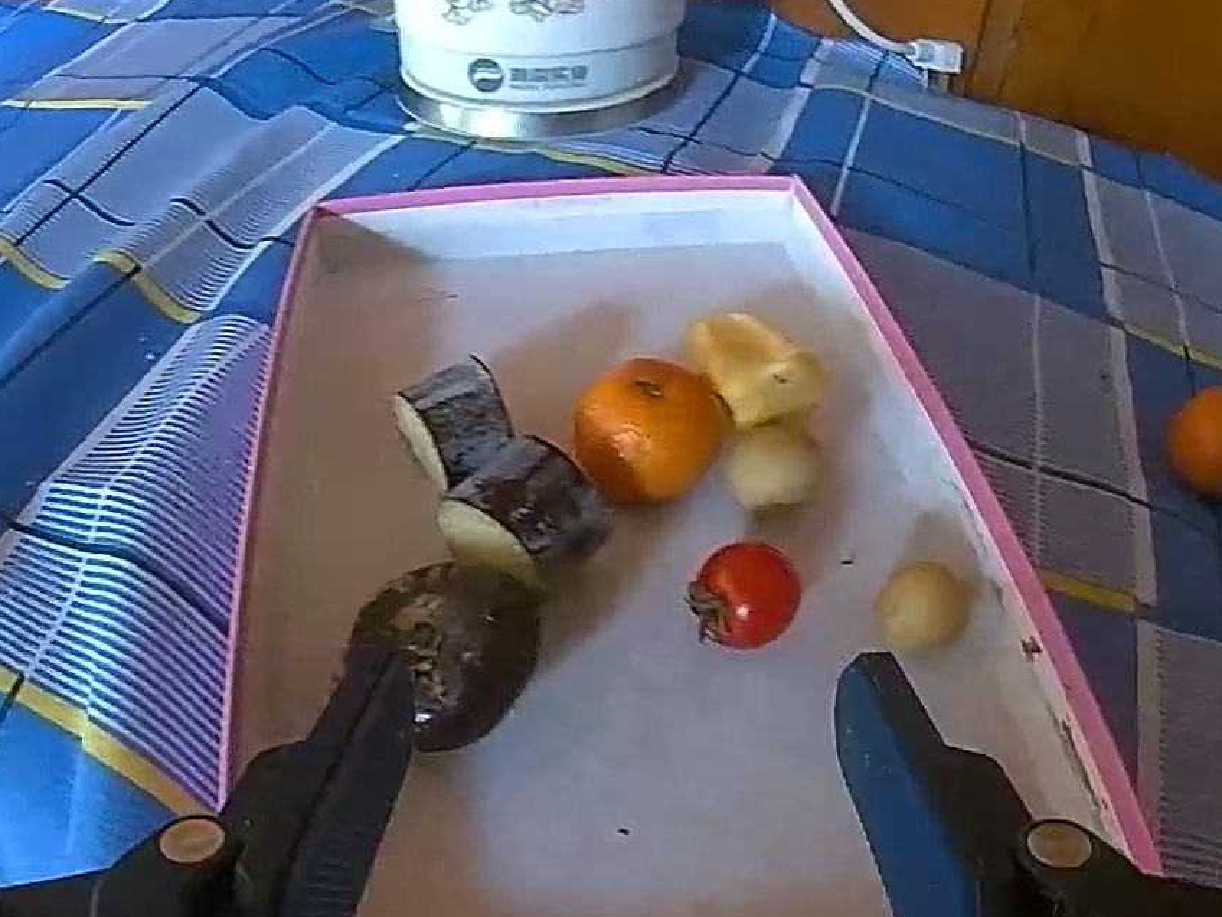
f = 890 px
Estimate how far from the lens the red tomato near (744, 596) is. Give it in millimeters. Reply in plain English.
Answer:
The camera sees the red tomato near (744, 596) at a depth of 204 mm.
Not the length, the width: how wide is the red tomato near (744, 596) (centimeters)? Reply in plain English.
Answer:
The real width of the red tomato near (744, 596) is roughly 2.7 cm.
